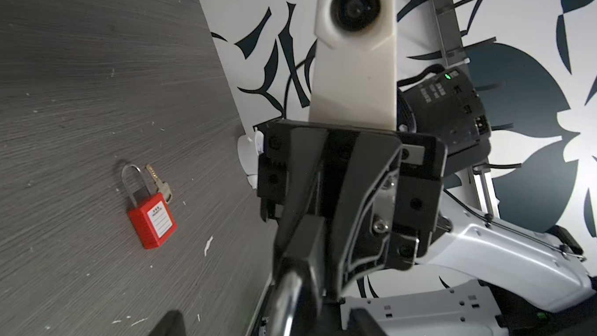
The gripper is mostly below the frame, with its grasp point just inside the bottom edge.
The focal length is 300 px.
Laterally, the loose key at (159, 180) lies away from the gripper tips by 12.7 cm to the left.
The along-axis distance from the fingertips to the loose key at (159, 180) works out to 26.2 cm.
